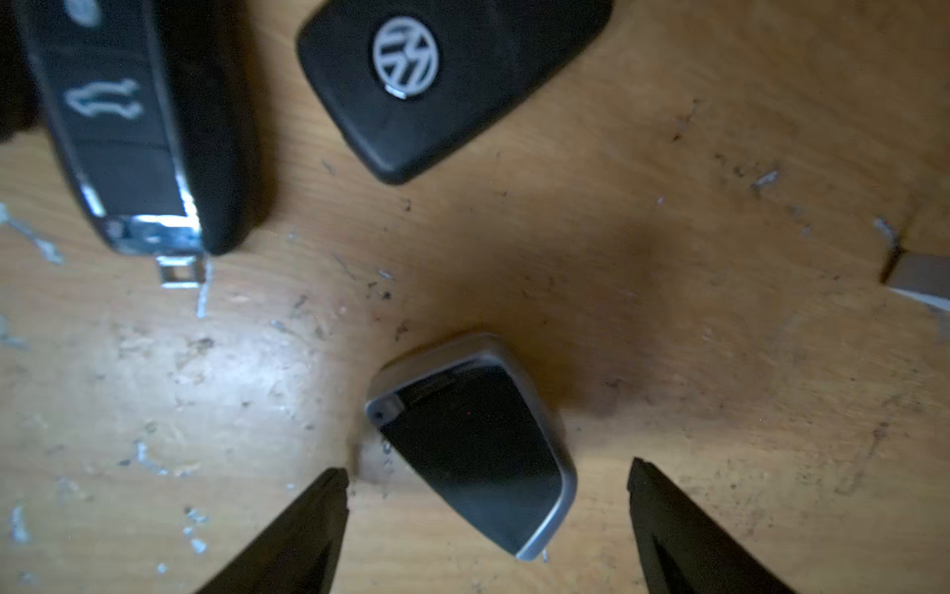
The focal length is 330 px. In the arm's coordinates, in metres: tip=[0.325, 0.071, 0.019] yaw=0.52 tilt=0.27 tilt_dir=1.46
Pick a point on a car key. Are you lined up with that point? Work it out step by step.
Car key: at (473, 447)
Where the gripper would land: (482, 481)
Gap right in the image ≈ -0.002 m
Gap up in the image ≈ 0.012 m
Image right, in the arm's axes = (cos(yaw), sin(yaw)) = (cos(0.52), sin(0.52)) = (0.868, 0.497)
Image up, in the arm's axes = (-sin(yaw), cos(yaw)) = (-0.497, 0.868)
Move = gap right × image right + gap up × image up = -0.002 × (0.868, 0.497) + 0.012 × (-0.497, 0.868) = (-0.008, 0.009) m
Target = tip + move = (0.325, 0.071) + (-0.008, 0.009) = (0.317, 0.080) m
Length of the move = √((-0.008)² + 0.009²) = 0.012 m
Lined up (within 0.02 m)? 0.012 < 0.02, so yes
